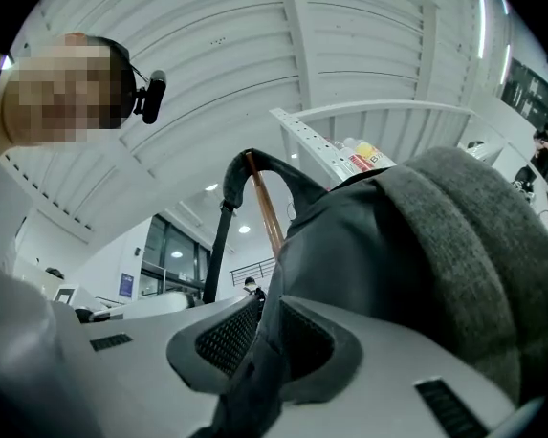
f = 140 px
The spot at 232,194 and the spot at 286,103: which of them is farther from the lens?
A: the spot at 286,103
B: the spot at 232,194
A: the spot at 286,103
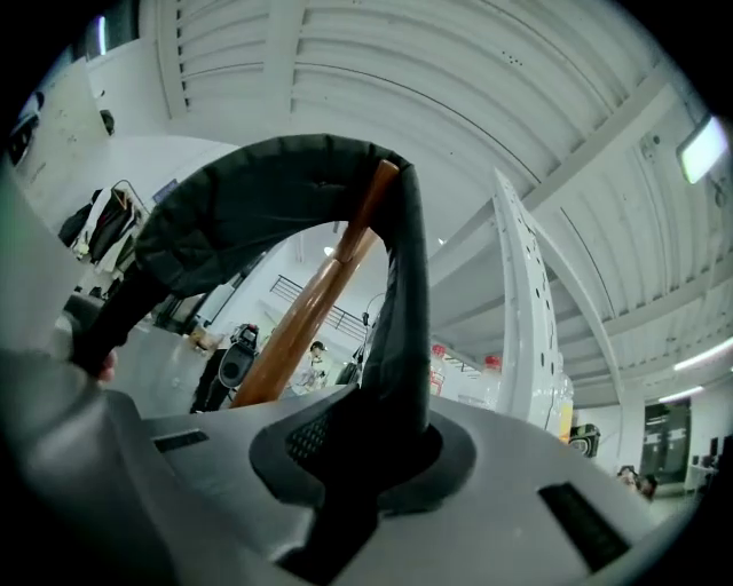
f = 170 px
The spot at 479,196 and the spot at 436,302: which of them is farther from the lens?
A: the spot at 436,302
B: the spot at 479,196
B: the spot at 479,196
